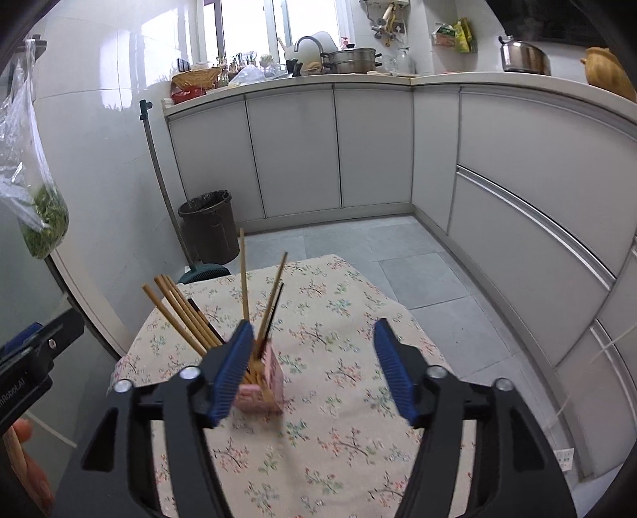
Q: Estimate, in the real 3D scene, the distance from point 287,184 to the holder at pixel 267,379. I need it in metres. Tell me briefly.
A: The distance is about 1.062 meters.
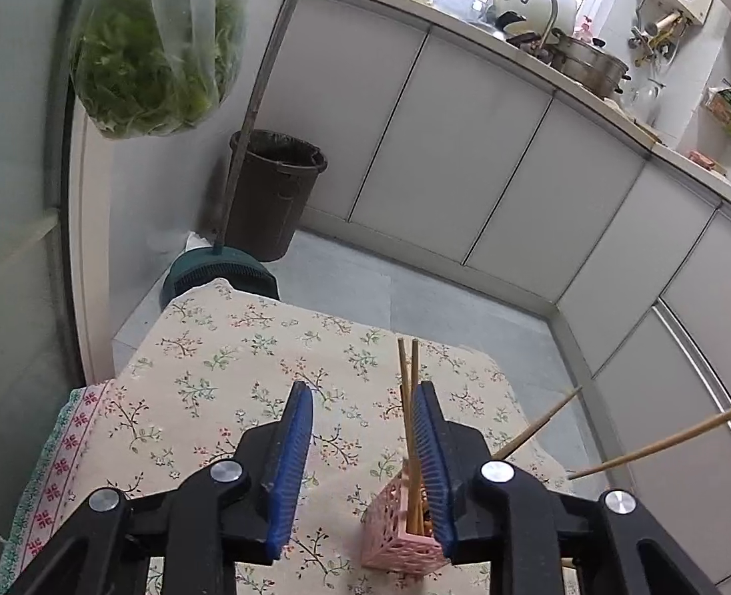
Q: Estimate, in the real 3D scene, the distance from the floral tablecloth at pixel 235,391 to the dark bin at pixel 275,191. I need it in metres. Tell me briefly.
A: The distance is about 0.647 meters.
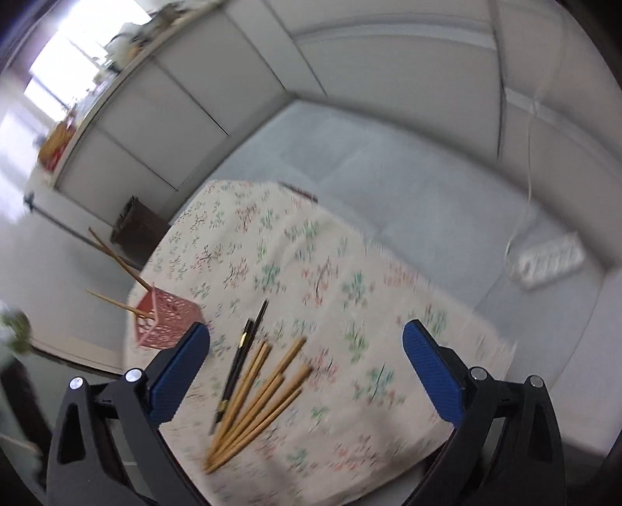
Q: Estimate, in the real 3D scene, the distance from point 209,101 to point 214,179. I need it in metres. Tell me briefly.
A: The distance is about 0.420 meters.
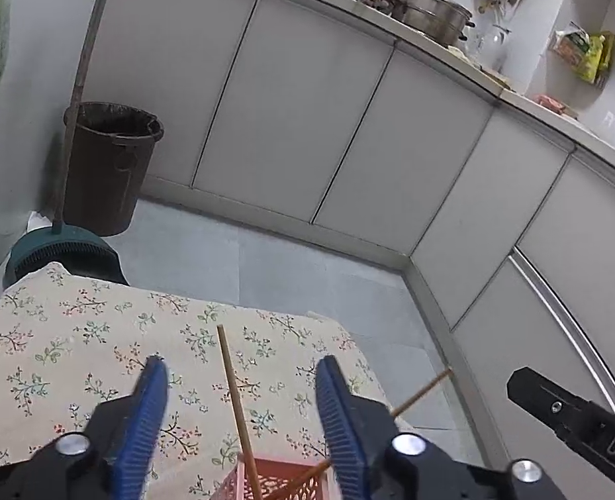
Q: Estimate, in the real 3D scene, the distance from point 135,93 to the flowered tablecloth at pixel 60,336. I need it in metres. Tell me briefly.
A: The distance is about 0.848 meters.
